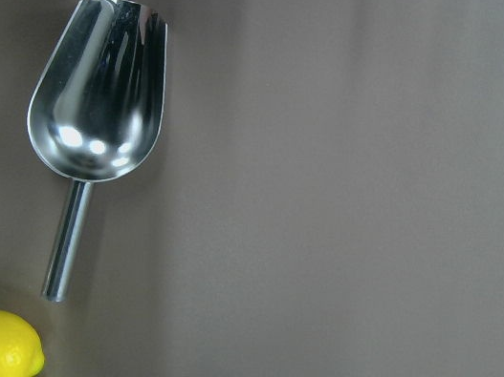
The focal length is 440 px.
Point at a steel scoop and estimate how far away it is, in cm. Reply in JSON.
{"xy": [96, 107], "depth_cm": 34.7}
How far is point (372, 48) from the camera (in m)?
0.381
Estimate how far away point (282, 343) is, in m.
0.410
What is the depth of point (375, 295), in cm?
41.0
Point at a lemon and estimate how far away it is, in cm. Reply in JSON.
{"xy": [4, 345], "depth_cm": 34.9}
